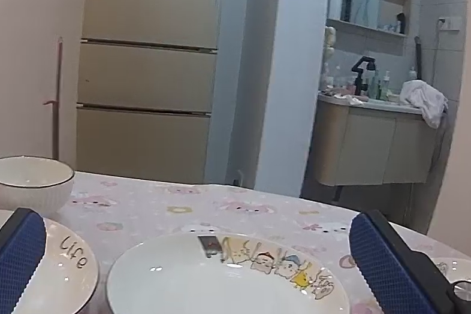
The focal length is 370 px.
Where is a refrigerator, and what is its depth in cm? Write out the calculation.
Position in the image: (150, 20)
Endpoints: (84, 9), (218, 21)
Apparent span = sqrt((218 - 84)**2 + (21 - 9)**2) = 135 px
Real span ~ 51.1 cm
Distance from the camera = focal length * real span / apparent span = 370 * 51.1 / 135 = 140.1 cm
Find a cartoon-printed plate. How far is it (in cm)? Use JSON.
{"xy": [223, 304], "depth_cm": 29.1}
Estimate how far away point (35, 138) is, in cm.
177.8
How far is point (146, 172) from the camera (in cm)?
141.8
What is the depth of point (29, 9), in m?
1.705
